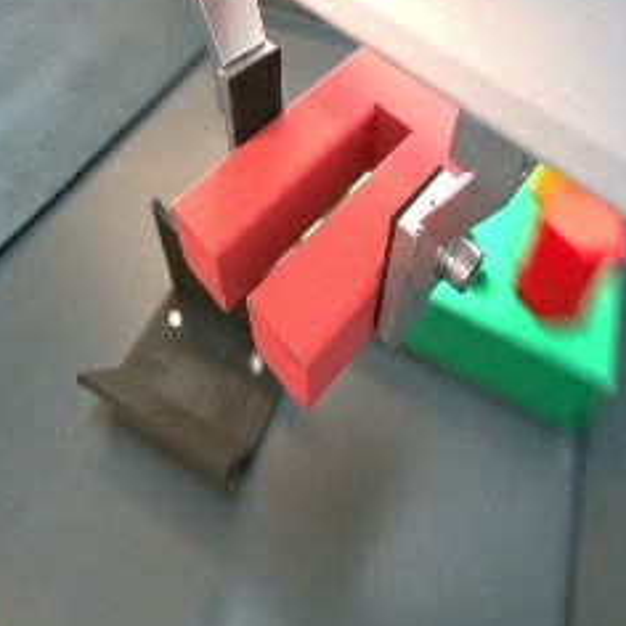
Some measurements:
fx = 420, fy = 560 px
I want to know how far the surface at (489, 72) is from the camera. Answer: 6.4 cm
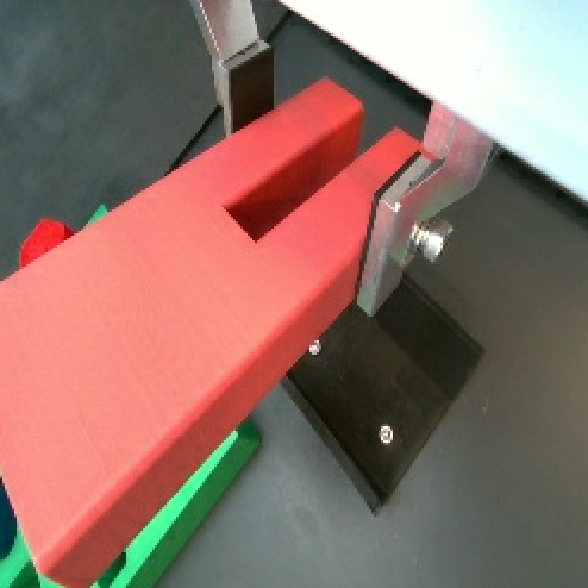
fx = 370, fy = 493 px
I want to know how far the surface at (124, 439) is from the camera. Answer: 8.9 cm
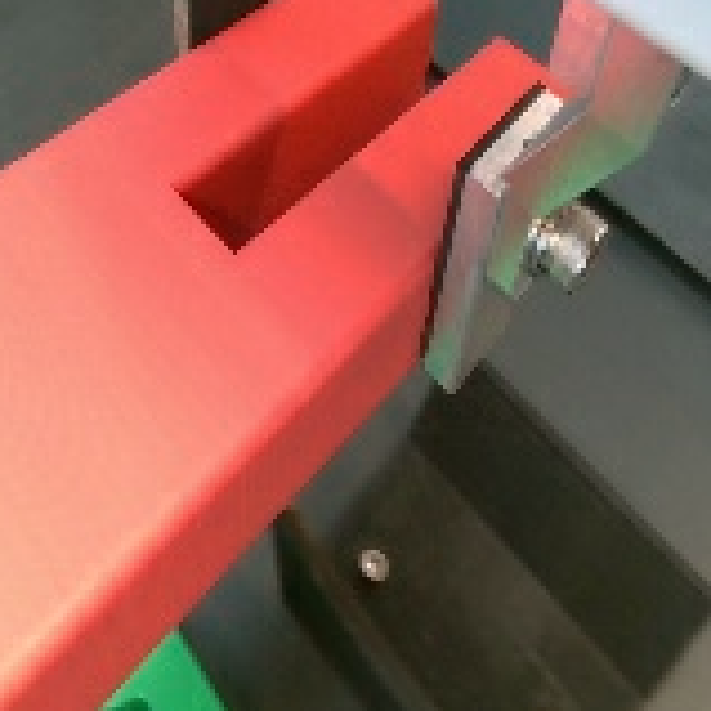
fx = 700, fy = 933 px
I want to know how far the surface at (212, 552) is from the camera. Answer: 10.9 cm
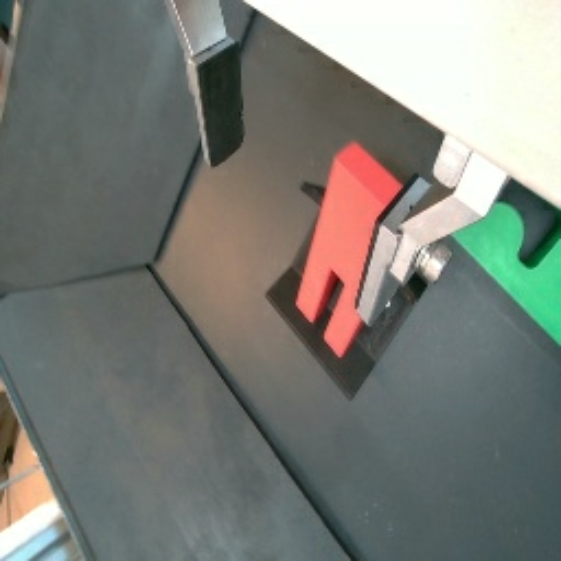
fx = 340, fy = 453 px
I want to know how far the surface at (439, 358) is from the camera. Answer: 32.2 cm
